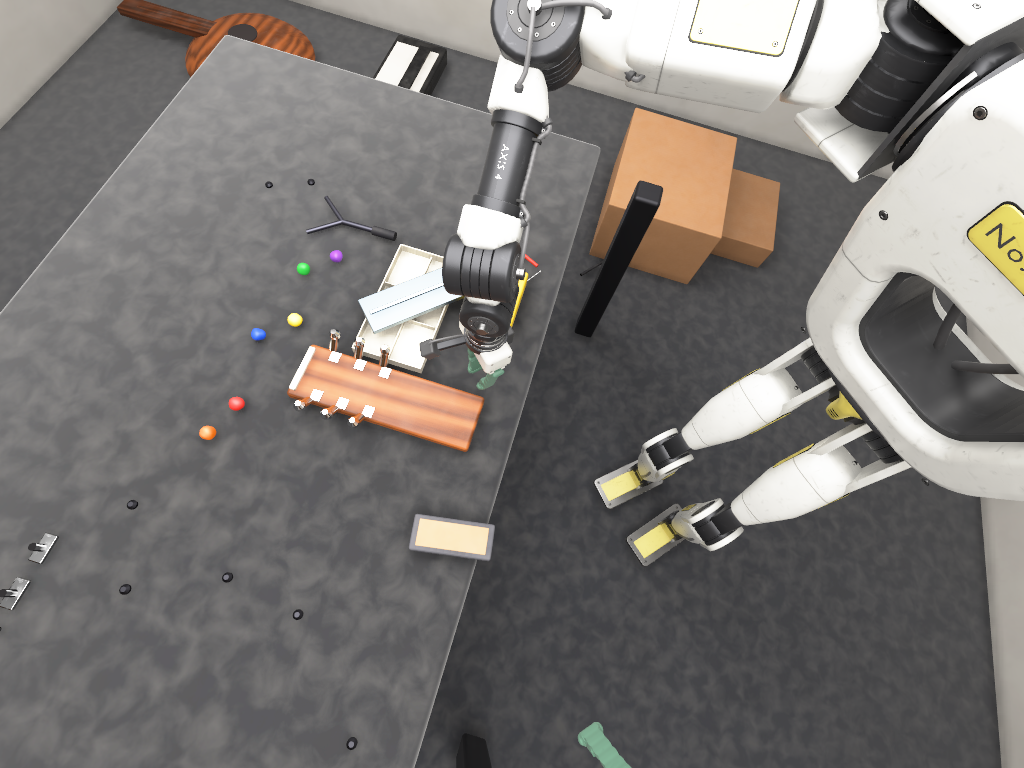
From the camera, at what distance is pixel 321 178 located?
1.175m

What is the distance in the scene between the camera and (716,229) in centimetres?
186.2

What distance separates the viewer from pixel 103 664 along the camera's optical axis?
0.786m

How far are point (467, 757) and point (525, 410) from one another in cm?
101.1

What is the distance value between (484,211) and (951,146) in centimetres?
45.2

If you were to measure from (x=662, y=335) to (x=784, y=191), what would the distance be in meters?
1.023

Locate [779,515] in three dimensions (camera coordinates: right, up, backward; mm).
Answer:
(542, -267, -1056)

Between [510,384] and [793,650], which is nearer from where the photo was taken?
[510,384]

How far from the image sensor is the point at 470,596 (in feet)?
5.232

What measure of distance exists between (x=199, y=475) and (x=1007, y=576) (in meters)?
2.370

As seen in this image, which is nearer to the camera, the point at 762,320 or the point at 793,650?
the point at 793,650

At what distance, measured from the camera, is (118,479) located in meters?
0.888

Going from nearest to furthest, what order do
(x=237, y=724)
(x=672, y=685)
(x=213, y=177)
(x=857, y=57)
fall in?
(x=857, y=57)
(x=237, y=724)
(x=213, y=177)
(x=672, y=685)

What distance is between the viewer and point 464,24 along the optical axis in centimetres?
239.4

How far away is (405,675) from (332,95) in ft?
4.196

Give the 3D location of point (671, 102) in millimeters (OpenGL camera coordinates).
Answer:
(749, 1321, -2445)

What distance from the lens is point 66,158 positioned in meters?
2.053

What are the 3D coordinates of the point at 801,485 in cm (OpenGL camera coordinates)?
(55.7, -19.5, -100.2)

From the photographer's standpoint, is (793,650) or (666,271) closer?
(793,650)

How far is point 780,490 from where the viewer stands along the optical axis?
103.4cm

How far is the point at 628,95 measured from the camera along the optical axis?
2.475 meters

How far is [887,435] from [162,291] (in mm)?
1310

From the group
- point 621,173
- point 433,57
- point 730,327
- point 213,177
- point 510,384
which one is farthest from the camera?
point 433,57
